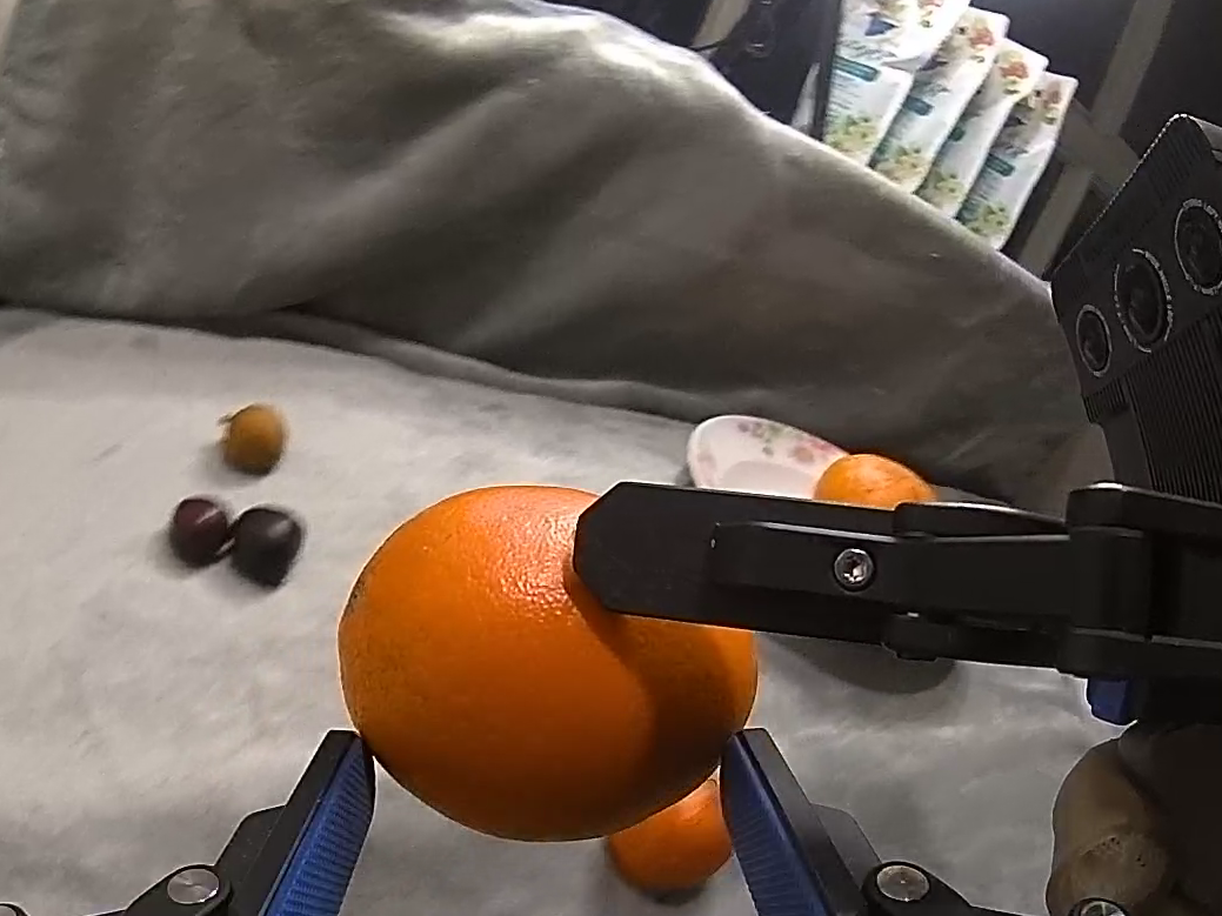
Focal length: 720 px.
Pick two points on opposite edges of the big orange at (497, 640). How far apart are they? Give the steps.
Real span ≈ 6.5 cm
Opposite edges: (384, 541), (676, 798)
Span in pixels = √((676 − 384)² + (798 − 541)²) = 389 px
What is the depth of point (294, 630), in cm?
22.8
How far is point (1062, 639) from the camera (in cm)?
6.1
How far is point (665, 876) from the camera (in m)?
0.185
